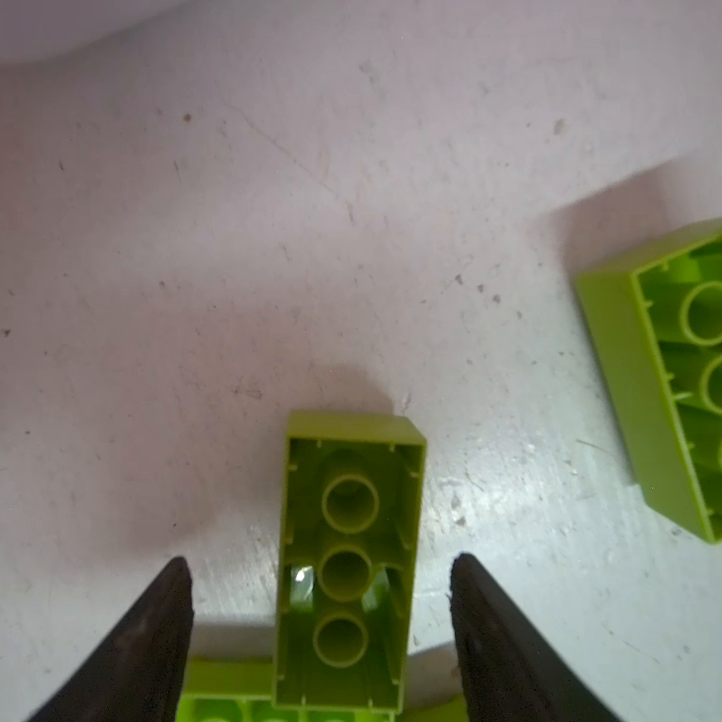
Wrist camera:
### In the camera image, which side of the hand is the green brick at (225, 688) on: right or left?
Left.

### Should the gripper be moved down or up in the picture so that it moves toward the green brick at (225, 688)?
Down.

### Which way must the green brick at (225, 688) move to reach the lime green lego at (687, 304), left or right?
Right.

### Would the fingertips end up short of the lime green lego at (687, 304) if the gripper moved forward exactly 3.8 cm? Write 1 for yes and 0 for no.
0

